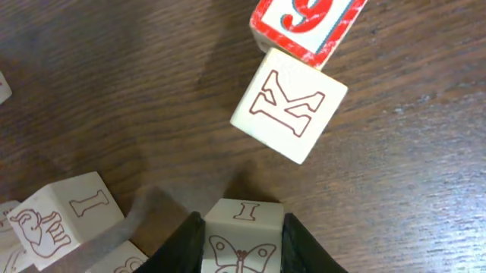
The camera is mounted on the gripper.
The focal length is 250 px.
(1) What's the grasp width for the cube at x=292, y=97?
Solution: I'd estimate 2.9 cm.
